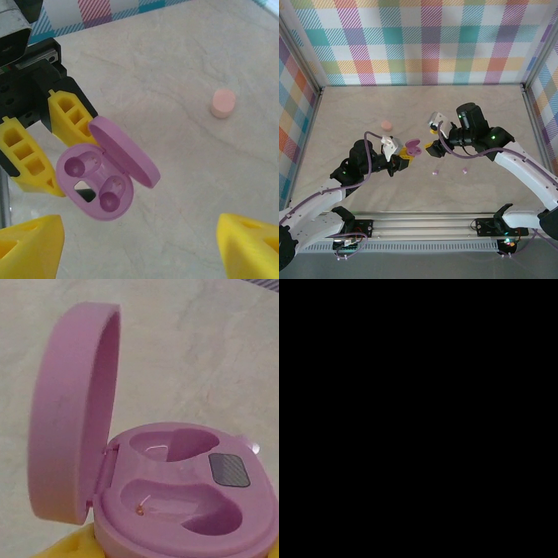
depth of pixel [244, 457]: 0.099 metres
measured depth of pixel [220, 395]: 0.439 metres
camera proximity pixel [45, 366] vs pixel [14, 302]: Pixel [45, 366]
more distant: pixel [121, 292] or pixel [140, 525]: Pixel [121, 292]
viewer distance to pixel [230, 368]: 0.476 metres
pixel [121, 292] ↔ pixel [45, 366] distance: 0.554 metres
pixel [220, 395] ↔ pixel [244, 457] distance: 0.348 metres
